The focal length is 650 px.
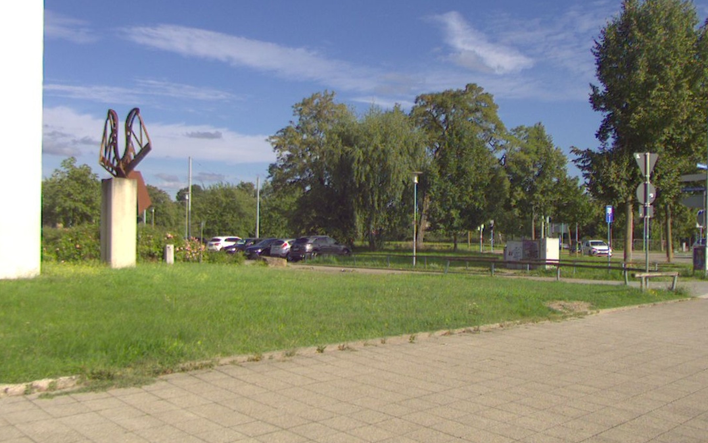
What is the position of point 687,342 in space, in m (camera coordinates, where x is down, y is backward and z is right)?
(1.62, -9.18, 4.60)

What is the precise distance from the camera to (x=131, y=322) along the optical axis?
7867 millimetres

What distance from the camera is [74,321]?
8078mm

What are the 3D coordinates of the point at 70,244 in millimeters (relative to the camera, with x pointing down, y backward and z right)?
(805, -23270, -10326)

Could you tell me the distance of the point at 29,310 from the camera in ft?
28.3

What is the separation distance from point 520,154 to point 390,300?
45.7 m

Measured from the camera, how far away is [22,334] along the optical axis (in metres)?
6.93

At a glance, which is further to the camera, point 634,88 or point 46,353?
point 634,88

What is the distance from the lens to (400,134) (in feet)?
151

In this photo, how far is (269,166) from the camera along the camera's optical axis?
5885cm

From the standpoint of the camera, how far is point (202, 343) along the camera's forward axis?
698cm

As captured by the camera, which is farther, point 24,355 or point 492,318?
point 492,318

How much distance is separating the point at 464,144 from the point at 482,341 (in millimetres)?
38923

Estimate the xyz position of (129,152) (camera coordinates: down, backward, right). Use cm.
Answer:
(-184, -1788, -620)

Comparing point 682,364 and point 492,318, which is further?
point 492,318

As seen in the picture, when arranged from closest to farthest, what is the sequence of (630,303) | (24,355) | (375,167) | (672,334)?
(24,355), (672,334), (630,303), (375,167)

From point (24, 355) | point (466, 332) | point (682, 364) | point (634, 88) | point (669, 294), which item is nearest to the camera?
point (24, 355)

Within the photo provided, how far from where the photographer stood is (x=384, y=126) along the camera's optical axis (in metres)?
46.3

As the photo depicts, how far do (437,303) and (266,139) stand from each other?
46573mm

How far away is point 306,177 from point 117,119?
42.6 metres

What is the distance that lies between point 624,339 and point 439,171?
3734 cm

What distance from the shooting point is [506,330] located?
972 centimetres

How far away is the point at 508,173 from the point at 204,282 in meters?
43.7
